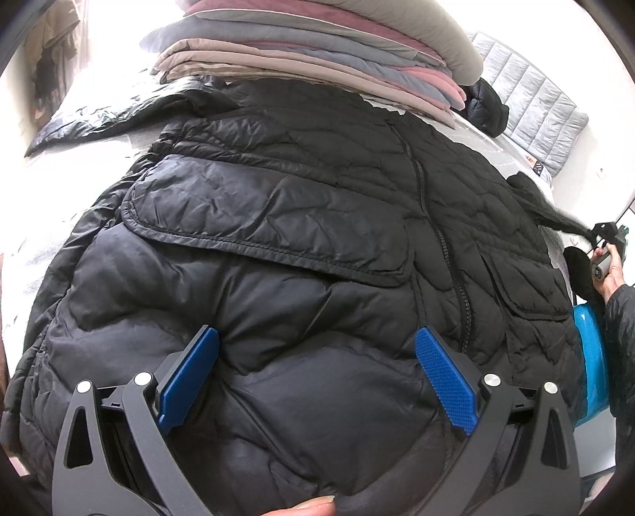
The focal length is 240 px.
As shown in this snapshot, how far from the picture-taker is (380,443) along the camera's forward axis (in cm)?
8.0

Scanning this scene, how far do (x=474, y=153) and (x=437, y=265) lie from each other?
426 millimetres

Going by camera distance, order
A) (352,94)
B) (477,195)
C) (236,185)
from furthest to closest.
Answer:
(352,94) → (477,195) → (236,185)

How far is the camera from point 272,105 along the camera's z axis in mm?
269

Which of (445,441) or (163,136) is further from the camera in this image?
(163,136)

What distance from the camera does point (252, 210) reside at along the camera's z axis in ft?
0.44

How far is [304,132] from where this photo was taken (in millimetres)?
235

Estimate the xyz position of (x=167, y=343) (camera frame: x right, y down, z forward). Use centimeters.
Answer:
(-6.4, 3.7, 8.6)

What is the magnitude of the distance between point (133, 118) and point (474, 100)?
126.1cm

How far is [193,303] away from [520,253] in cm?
35.5

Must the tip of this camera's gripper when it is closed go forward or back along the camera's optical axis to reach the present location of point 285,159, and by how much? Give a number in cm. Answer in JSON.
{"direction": "forward", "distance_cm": 7.4}

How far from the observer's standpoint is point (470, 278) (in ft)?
0.61

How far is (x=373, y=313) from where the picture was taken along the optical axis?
119 millimetres

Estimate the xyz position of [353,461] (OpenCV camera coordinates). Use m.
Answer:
(0.015, 0.083, 0.073)

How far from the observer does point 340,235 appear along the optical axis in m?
0.14

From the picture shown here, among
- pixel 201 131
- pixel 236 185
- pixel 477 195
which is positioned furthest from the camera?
pixel 477 195

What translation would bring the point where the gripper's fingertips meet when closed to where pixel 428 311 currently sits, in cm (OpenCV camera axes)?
(7.4, 0.0, 1.3)

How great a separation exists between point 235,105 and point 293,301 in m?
0.25

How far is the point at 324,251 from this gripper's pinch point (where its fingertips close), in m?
0.04

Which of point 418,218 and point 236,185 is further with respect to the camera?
point 418,218

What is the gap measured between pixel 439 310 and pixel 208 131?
250 mm

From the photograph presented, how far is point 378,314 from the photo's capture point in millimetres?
120

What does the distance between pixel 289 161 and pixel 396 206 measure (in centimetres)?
10.3

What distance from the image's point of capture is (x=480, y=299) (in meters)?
0.17

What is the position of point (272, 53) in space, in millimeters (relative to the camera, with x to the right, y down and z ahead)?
(-101, -475, 411)

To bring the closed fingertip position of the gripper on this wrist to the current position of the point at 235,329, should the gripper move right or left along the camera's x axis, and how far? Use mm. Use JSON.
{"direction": "left", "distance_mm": 35}

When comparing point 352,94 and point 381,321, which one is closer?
point 381,321
